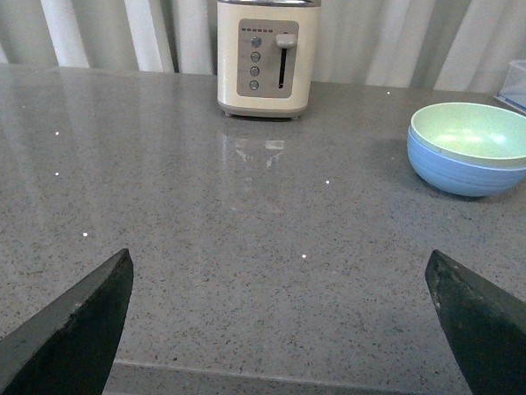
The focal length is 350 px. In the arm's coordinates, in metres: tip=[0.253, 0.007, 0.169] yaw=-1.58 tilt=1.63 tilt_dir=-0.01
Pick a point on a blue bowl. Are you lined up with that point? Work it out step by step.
Blue bowl: pixel (458, 178)
Where the gripper would land if it went straight down: below the image
Gap right in the image ≈ 0.223 m
Gap up in the image ≈ 0.255 m
Image right, in the arm's axes = (cos(yaw), sin(yaw)) = (cos(-1.58), sin(-1.58)) = (-0.009, -1.000)
Image up, in the arm's axes = (-sin(yaw), cos(yaw)) = (1.000, -0.009)
Move = gap right × image right + gap up × image up = 0.223 × (-0.009, -1.000) + 0.255 × (1.000, -0.009) = (0.253, -0.225) m
New position = tip + move = (0.253, 0.007) + (0.253, -0.225) = (0.506, -0.218) m
Distance to move = √(0.253² + (-0.225)²) = 0.339 m
Lined up (within 0.02 m)? 0.339 ≥ 0.02, so no
